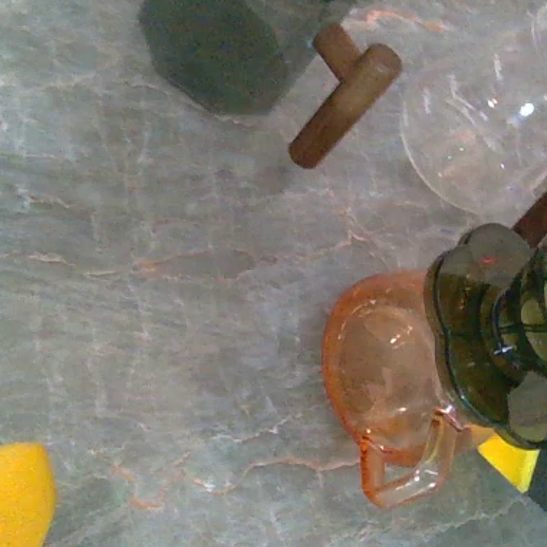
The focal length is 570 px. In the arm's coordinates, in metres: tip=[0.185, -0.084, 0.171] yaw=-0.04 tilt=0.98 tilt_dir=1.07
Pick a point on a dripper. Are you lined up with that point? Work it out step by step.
Dripper: at (544, 320)
Where the gripper would land if lowered straight down: (103, 485)
Offset right in the picture ≈ 0.108 m
Offset up in the picture ≈ 0.050 m
Picture right, in the arm's axes = (cos(yaw), sin(yaw)) = (cos(-0.04), sin(-0.04)) = (0.999, -0.040)
Picture up, in the arm's axes = (-sin(yaw), cos(yaw)) = (0.040, 0.999)
Move = offset right × picture right + offset up × picture up = 0.108 × (0.999, -0.040) + 0.050 × (0.040, 0.999) = (0.110, 0.046) m
New position = tip + move = (0.185, -0.084) + (0.110, 0.046) = (0.295, -0.038) m
Distance to move = √(0.110² + 0.046²) = 0.119 m
Lined up (within 0.02 m)? 0.119 ≥ 0.02, so no
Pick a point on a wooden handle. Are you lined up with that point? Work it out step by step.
Wooden handle: at (343, 95)
Where the gripper would land if lowered straight down: (103, 485)
Offset right in the picture ≈ 0.072 m
Offset up in the picture ≈ 0.173 m
Picture right, in the arm's axes = (cos(yaw), sin(yaw)) = (cos(-0.04), sin(-0.04)) = (0.999, -0.040)
Picture up, in the arm's axes = (-sin(yaw), cos(yaw)) = (0.040, 0.999)
Move = offset right × picture right + offset up × picture up = 0.072 × (0.999, -0.040) + 0.173 × (0.040, 0.999) = (0.079, 0.170) m
New position = tip + move = (0.185, -0.084) + (0.079, 0.170) = (0.264, 0.086) m
Distance to move = √(0.079² + 0.170²) = 0.187 m
Lined up (within 0.02 m)? 0.187 ≥ 0.02, so no
